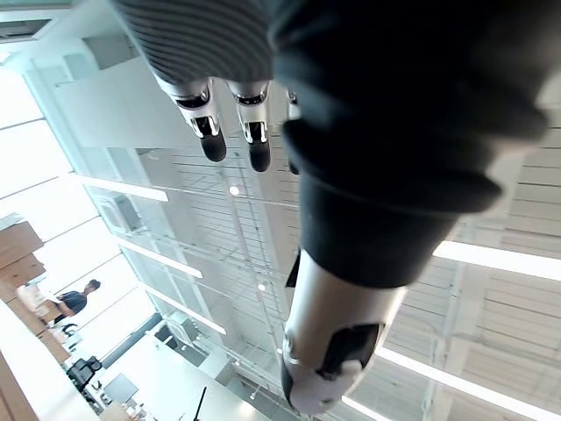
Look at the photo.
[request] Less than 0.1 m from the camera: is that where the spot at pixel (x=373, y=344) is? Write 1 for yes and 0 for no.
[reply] 1
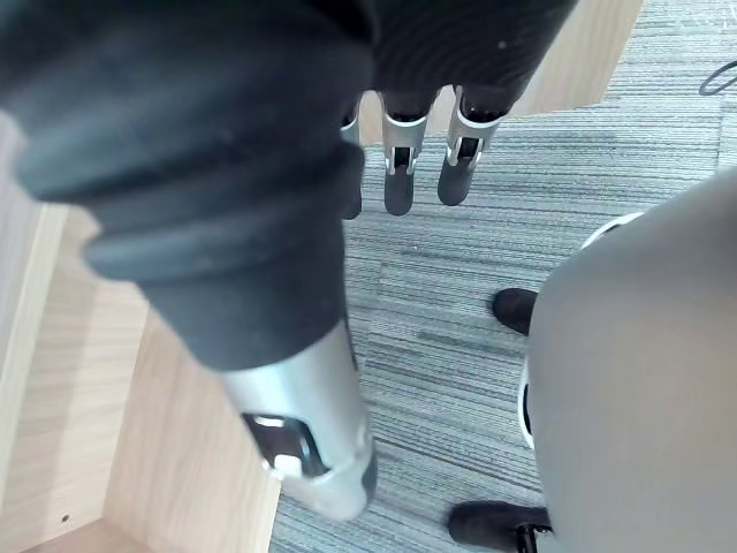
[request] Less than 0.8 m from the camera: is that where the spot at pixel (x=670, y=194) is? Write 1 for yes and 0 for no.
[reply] 1
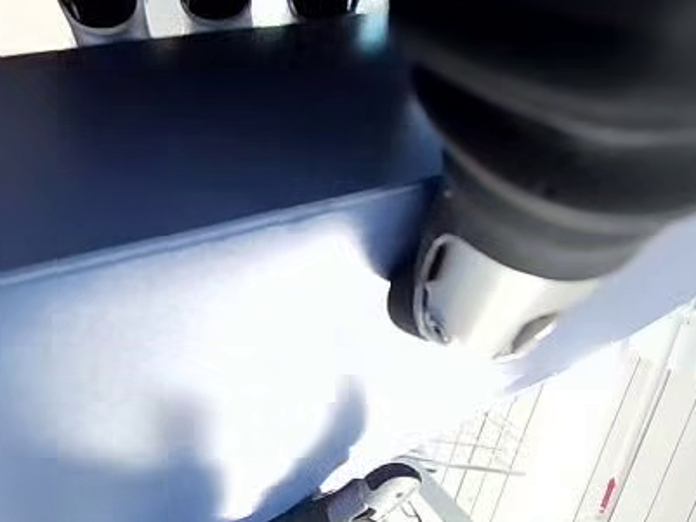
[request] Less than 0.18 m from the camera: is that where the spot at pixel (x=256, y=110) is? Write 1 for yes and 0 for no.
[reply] 1
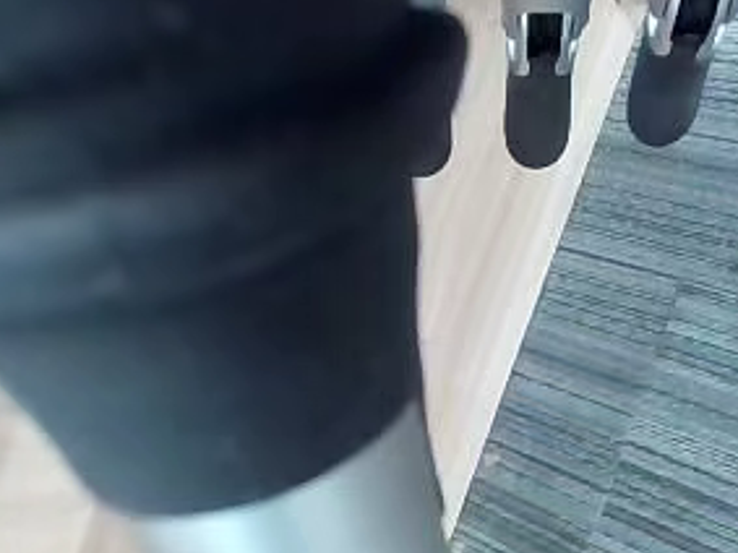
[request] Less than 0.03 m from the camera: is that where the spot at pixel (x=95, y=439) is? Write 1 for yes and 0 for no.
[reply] 0
